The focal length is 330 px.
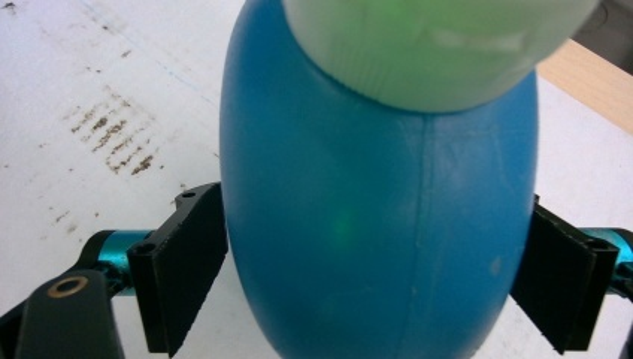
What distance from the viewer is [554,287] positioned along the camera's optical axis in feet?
0.234

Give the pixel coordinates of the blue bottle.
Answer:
(373, 225)

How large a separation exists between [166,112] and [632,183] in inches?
13.36

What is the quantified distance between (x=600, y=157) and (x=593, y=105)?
6.9 cm

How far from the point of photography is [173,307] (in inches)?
2.77

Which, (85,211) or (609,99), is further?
(609,99)

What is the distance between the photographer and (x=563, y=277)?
0.069 metres

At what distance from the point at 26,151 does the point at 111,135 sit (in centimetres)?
5.1

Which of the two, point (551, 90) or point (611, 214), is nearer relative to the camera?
point (611, 214)

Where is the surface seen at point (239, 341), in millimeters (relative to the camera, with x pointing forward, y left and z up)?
(175, 41, -88)

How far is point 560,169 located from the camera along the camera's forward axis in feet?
0.770

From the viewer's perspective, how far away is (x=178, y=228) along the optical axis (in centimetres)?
7.4

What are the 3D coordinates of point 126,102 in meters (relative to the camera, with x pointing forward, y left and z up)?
(0.224, 0.132, 0.054)

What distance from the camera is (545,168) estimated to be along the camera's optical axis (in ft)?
0.766

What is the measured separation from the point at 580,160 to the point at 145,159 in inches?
12.16

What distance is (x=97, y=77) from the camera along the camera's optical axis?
0.757ft

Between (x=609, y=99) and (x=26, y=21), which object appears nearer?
(x=26, y=21)

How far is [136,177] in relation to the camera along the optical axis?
205 millimetres
